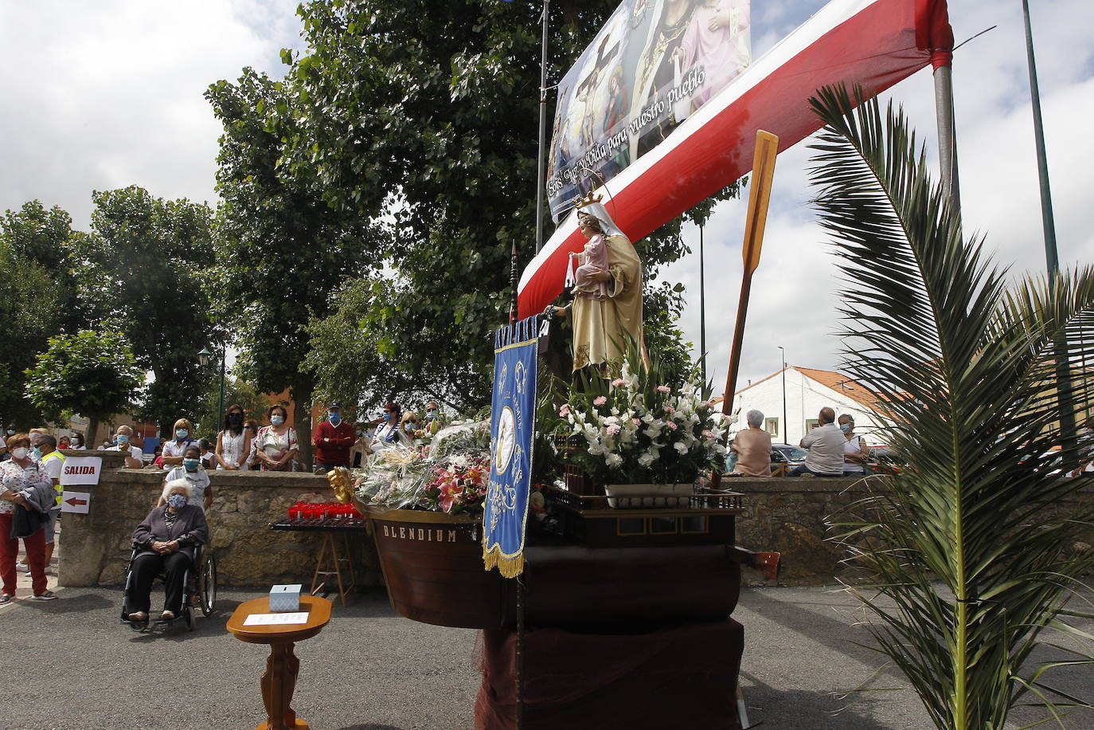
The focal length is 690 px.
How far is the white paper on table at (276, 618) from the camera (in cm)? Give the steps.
Opposite edges: (245, 620), (308, 617)
Actual size ≈ 36.2 cm
Size in the image = √((308 - 245)² + (620 - 617)²) = 63 px
Distance = focal length · actual size / size in the image = 690 · 36.2 / 63 = 396.5 cm
